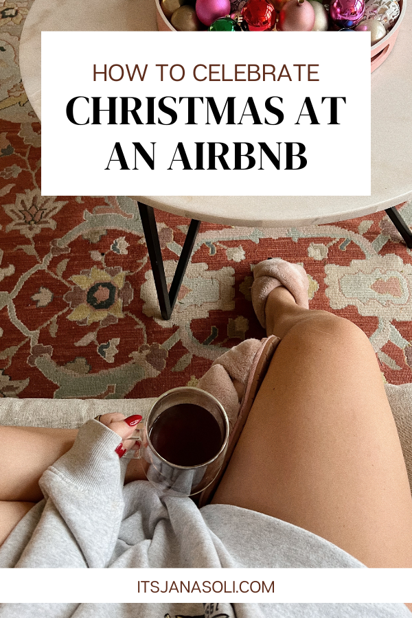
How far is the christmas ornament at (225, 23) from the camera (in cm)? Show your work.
Edges: (208, 28), (241, 28)
Physical size ≈ 4.5 cm
Apparent size = 241 - 208 = 33 px
Focal length ≈ 470 px
Distance = focal length · physical size / apparent size = 470 · 4.5 / 33 = 64.1 cm
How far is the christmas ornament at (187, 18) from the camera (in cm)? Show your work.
Edges: (170, 22), (200, 22)
Physical size ≈ 4.2 cm
Apparent size = 200 - 170 = 30 px
Distance = focal length · physical size / apparent size = 470 · 4.2 / 30 = 65.8 cm
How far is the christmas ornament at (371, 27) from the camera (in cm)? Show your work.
Edges: (361, 21), (381, 39)
Physical size ≈ 3.6 cm
Apparent size = √((381 - 361)² + (39 - 21)²) = 27 px
Distance = focal length · physical size / apparent size = 470 · 3.6 / 27 = 62.7 cm
